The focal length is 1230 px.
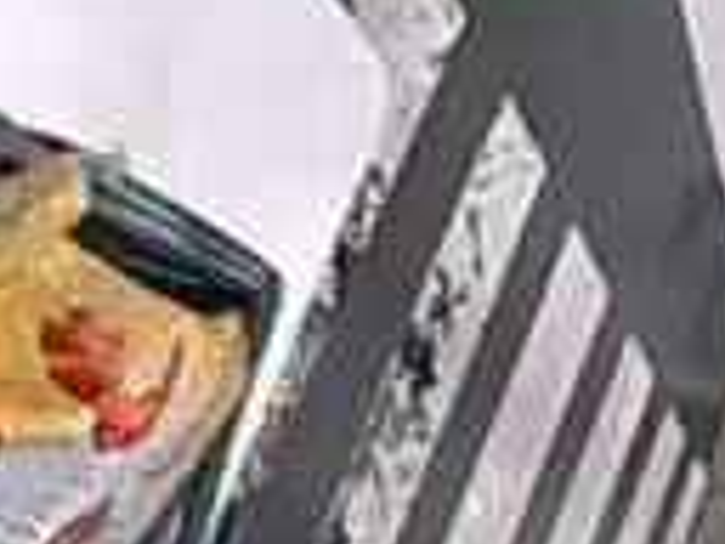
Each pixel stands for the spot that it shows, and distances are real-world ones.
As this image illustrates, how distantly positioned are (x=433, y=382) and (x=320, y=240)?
2155 millimetres

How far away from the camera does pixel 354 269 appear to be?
94.75 inches

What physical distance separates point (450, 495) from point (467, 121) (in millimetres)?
1027

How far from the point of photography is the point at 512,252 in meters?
3.090

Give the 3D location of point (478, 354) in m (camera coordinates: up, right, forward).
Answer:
(-0.210, 0.293, 3.087)

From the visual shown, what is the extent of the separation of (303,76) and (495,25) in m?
2.053

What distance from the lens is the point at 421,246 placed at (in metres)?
2.645

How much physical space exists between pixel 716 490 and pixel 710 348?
1.314m

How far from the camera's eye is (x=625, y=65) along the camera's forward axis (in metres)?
3.482

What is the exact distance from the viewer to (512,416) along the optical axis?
3.409 metres

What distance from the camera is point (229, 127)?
64.9 cm

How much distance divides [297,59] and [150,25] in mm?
127

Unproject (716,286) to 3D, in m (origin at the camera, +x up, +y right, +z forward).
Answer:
(-0.065, 1.523, 5.270)

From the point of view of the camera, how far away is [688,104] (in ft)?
13.538

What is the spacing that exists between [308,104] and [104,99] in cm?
16.8

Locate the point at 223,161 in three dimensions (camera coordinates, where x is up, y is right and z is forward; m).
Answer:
(0.058, -0.073, 0.654)

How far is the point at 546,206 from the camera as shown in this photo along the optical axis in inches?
126.51

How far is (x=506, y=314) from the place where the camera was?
3.172m
